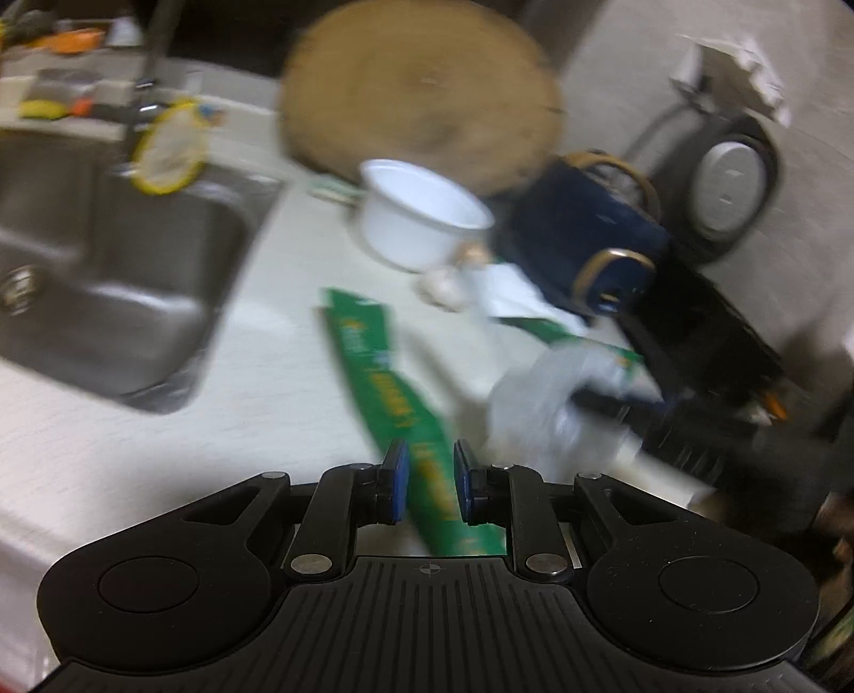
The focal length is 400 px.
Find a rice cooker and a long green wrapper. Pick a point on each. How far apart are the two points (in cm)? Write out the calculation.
Rice cooker: at (732, 192), depth: about 54.8 cm
Long green wrapper: at (385, 384), depth: about 24.3 cm
Difference across the image: about 67.8 cm
Depth difference = 54.8 - 24.3 = 30.5 cm
Straight-line distance = sqrt(difference across the image^2 + depth difference^2) = sqrt(67.8^2 + 30.5^2) = 74.3 cm
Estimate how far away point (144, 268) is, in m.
0.44
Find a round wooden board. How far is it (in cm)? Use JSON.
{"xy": [422, 96], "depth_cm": 46.0}
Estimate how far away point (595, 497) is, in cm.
8.1
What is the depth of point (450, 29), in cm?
41.9
